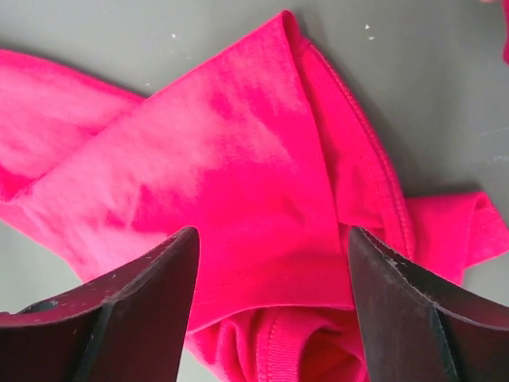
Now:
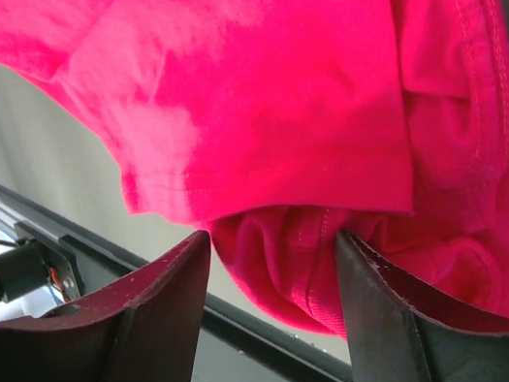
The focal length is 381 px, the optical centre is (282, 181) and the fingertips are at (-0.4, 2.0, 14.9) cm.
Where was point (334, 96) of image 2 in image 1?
[290, 226]
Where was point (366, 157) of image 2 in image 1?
[317, 269]
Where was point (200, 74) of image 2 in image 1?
[174, 205]
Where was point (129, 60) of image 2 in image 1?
[101, 190]
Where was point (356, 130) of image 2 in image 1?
[308, 250]
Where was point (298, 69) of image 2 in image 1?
[260, 206]
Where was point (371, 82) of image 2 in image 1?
[317, 217]
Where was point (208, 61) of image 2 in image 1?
[182, 196]
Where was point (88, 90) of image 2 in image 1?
[52, 213]
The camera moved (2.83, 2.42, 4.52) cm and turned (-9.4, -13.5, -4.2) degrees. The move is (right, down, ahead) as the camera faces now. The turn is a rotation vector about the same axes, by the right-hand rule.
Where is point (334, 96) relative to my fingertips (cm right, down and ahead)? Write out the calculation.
In image 1: (290, 226)
Lens distortion: small
Without the rotation = (290, 226) rotated by (9.4, 13.5, 4.2) degrees = (381, 167)
Shift in y = 167 - 96 = 71 px
Pixels from centre = 167 - 181 = -14 px
Depth = (focal length * move down - pixels from centre * move ahead) / shift = (381 * 2.42 - (-14) * 4.52) / 71 = (922.02 - (-63.28)) / 71 = 985.3 / 71 = 13.9 cm
Right of the camera = (x - centre x) * depth / focal length = (334 - 282) * 13.9 / 381 = 1.9 cm
Down from the camera = (y - centre y) * depth / focal length = (96 - 181) * 13.9 / 381 = -3.1 cm
Offset = (right, down, depth) - fingertips = (1.9, -3.1, 13.9) - (-0.4, 2.0, 14.9) = (2.3, -5.1, -1.0) cm
Between the fingers? no
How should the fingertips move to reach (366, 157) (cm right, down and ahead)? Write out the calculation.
In image 1: (317, 269)
Lens distortion: small
Without the rotation = (317, 269) rotated by (9.4, 13.5, 4.2) degrees = (405, 213)
Shift in y = 213 - 157 = 56 px
Pixels from centre = 213 - 181 = 32 px
Depth = (focal length * move down - pixels from centre * move ahead) / shift = (381 * 2.42 - 32 * 4.52) / 56 = (922.02 - 144.64) / 56 = 777.38 / 56 = 13.9 cm
Right of the camera = (x - centre x) * depth / focal length = (366 - 282) * 13.9 / 381 = 3.1 cm
Down from the camera = (y - centre y) * depth / focal length = (157 - 181) * 13.9 / 381 = -0.9 cm
Offset = (right, down, depth) - fingertips = (3.1, -0.9, 13.9) - (-0.4, 2.0, 14.9) = (3.5, -2.9, -1.0) cm
Between the fingers? no
